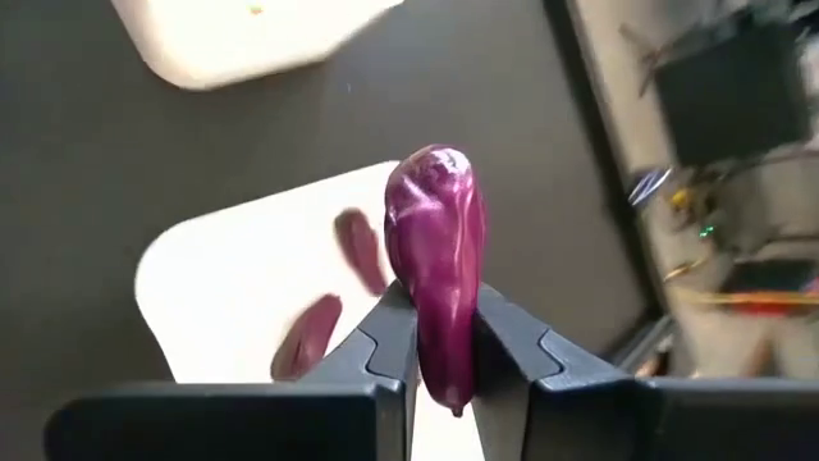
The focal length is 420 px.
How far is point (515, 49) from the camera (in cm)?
40.7
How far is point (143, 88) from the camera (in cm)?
23.1
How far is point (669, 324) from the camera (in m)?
0.472
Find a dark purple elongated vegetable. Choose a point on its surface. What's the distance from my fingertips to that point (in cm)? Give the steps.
Where the fingertips would meet: pixel (449, 303), depth ≈ 10.9 cm
Dark purple elongated vegetable: pixel (433, 200), depth ≈ 9.1 cm
Forward = object depth - fingertip depth = 9.1 - 10.9 = -1.8 cm
Right of the fingertips ≈ -0.5 cm
Down from the fingertips ≈ -2.5 cm
Total distance = √(forward² + right² + down²) = √((-1.8)² + (-0.5)² + (-2.5)²) = 3.1 cm
